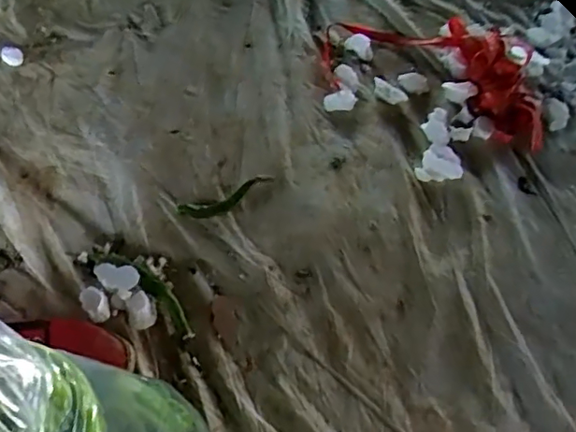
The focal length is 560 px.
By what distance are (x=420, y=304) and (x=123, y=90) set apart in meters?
0.60

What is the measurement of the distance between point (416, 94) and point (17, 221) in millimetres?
657

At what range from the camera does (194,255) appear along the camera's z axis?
790 millimetres

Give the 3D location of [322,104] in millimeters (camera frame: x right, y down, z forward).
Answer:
(56, -182, 909)

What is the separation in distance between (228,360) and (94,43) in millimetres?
632

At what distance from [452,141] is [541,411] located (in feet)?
1.30

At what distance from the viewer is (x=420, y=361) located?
2.367 feet

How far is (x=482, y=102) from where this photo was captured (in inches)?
34.40

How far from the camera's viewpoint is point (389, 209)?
0.79 metres

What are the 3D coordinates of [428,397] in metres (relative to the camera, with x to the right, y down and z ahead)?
(0.175, 0.226, 0.693)

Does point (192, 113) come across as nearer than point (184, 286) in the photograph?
No

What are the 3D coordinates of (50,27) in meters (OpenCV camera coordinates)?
(-0.437, -0.346, 1.023)

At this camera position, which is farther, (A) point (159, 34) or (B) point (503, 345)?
(A) point (159, 34)

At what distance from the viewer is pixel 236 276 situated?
776 millimetres

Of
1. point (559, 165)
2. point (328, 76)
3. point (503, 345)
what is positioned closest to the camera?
point (503, 345)

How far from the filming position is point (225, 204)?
0.79m

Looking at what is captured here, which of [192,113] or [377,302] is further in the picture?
[192,113]

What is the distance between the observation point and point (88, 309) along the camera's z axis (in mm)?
753

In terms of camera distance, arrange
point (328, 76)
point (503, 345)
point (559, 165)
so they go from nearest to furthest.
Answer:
1. point (503, 345)
2. point (559, 165)
3. point (328, 76)

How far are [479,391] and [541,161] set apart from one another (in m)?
0.36

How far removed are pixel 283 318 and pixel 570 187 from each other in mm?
463

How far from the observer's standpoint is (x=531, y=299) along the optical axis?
74.4cm

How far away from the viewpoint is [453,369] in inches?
27.80
